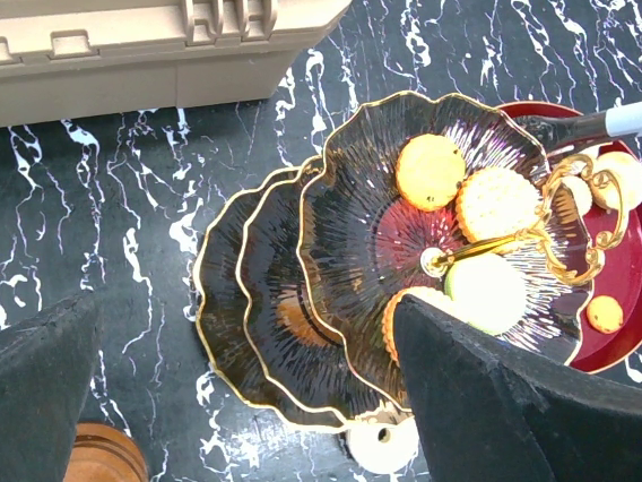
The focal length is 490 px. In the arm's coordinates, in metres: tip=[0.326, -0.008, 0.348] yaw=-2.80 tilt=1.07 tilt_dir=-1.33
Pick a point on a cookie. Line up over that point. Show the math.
Cookie: at (430, 166)
Going straight down, the gripper lands at: (187, 319)
Gap right in the image ≈ 0.116 m
Gap up in the image ≈ 0.078 m
Image right, in the arm's axes = (cos(yaw), sin(yaw)) = (cos(-2.80), sin(-2.80)) = (-0.942, -0.335)
Image up, in the arm's axes = (-sin(yaw), cos(yaw)) = (0.335, -0.942)
Move = gap right × image right + gap up × image up = 0.116 × (-0.942, -0.335) + 0.078 × (0.335, -0.942) = (-0.083, -0.112) m
Goal = tip + move = (0.326, -0.008) + (-0.083, -0.112) = (0.243, -0.120) m
Distance to move = √((-0.083)² + (-0.112)²) = 0.139 m
Lined up already (within 0.02 m)? 0.139 ≥ 0.02, so no
